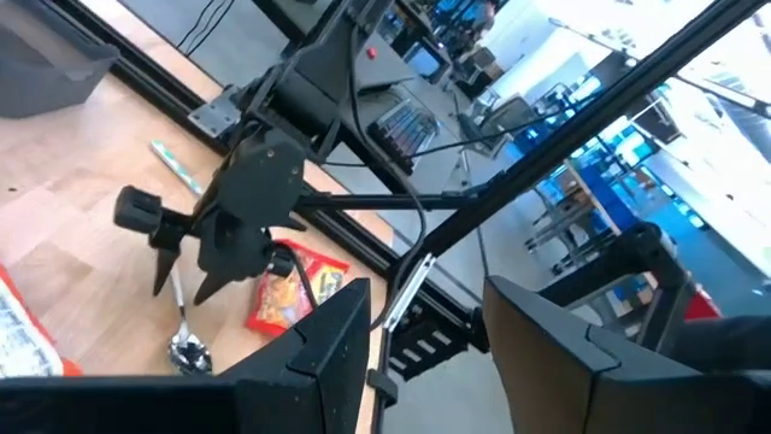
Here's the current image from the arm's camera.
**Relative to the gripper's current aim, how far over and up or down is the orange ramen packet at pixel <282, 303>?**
14.4 centimetres left and 20.7 centimetres down, then it's aligned.

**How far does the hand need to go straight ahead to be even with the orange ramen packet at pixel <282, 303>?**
32.6 centimetres along the approach axis.

